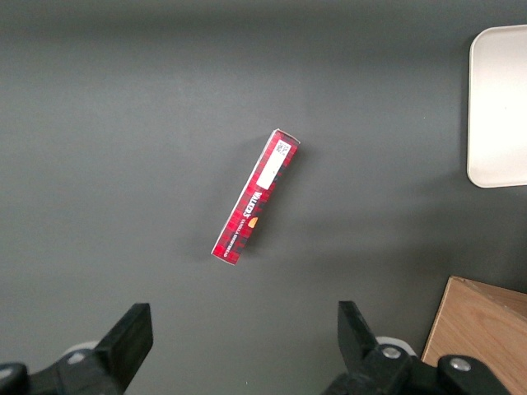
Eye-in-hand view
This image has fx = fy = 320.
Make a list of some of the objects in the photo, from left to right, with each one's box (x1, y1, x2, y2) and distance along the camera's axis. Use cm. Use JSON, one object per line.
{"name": "red plaid box", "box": [212, 129, 300, 265], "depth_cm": 46.1}
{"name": "wooden block", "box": [422, 276, 527, 395], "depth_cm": 48.8}
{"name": "white tray", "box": [467, 25, 527, 188], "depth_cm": 55.6}

